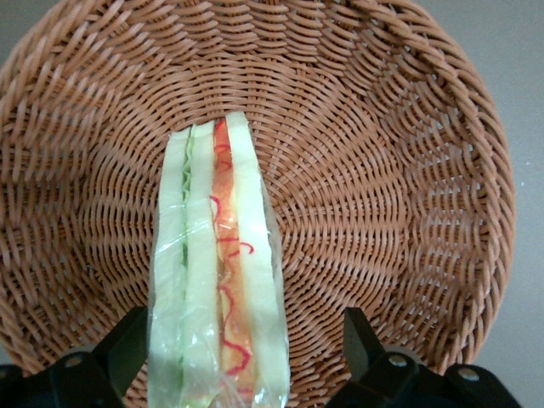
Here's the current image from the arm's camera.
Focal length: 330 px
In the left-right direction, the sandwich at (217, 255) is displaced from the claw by 0.5 in to the left.
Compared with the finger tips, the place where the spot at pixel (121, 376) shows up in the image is lower.
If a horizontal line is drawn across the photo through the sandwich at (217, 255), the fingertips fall below it.
